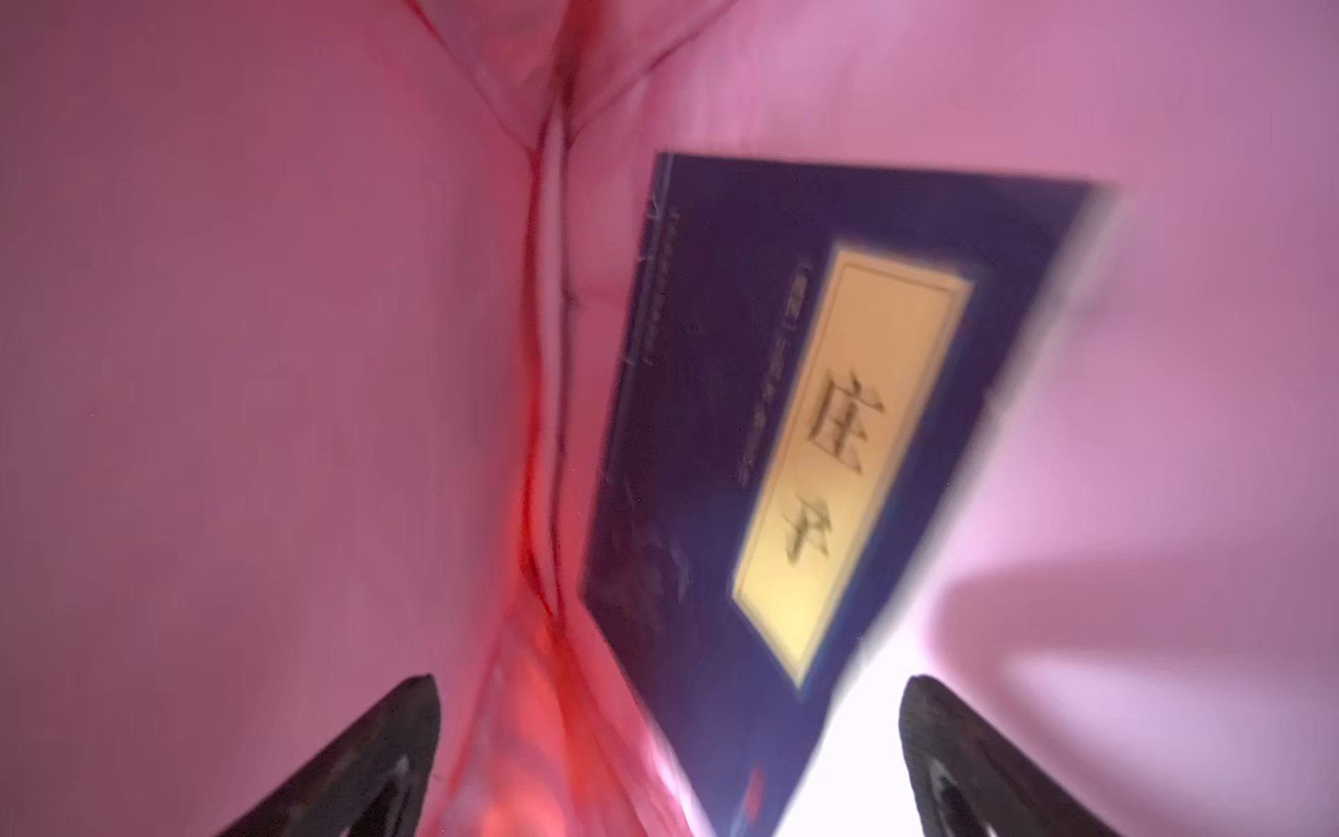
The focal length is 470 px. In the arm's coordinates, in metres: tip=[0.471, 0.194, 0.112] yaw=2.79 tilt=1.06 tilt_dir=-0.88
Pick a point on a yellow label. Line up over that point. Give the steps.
Yellow label: pixel (890, 306)
Where the gripper would land: (784, 653)
Offset right in the image ≈ 0.029 m
Offset up in the image ≈ 0.072 m
Image right, in the arm's axes = (cos(yaw), sin(yaw)) = (cos(2.79), sin(2.79)) = (-0.939, 0.344)
Image up, in the arm's axes = (-sin(yaw), cos(yaw)) = (-0.344, -0.939)
Move = offset right × image right + offset up × image up = 0.029 × (-0.939, 0.344) + 0.072 × (-0.344, -0.939) = (-0.052, -0.058) m
Target = tip + move = (0.471, 0.194) + (-0.052, -0.058) = (0.419, 0.136) m
Distance to move = √((-0.052)² + (-0.058)²) = 0.078 m
Lined up before the move (within 0.02 m)? 0.078 ≥ 0.02, so no
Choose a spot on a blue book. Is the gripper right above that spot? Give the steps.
Blue book: pixel (839, 291)
Where the gripper would land: (784, 653)
Offset right in the image ≈ 0.019 m
Offset up in the image ≈ 0.077 m
Image right, in the arm's axes = (cos(yaw), sin(yaw)) = (cos(2.79), sin(2.79)) = (-0.939, 0.344)
Image up, in the arm's axes = (-sin(yaw), cos(yaw)) = (-0.344, -0.939)
Move = offset right × image right + offset up × image up = 0.019 × (-0.939, 0.344) + 0.077 × (-0.344, -0.939) = (-0.044, -0.066) m
Target = tip + move = (0.471, 0.194) + (-0.044, -0.066) = (0.427, 0.128) m
Distance to move = √((-0.044)² + (-0.066)²) = 0.079 m
Lined up (within 0.02 m)? 0.079 ≥ 0.02, so no
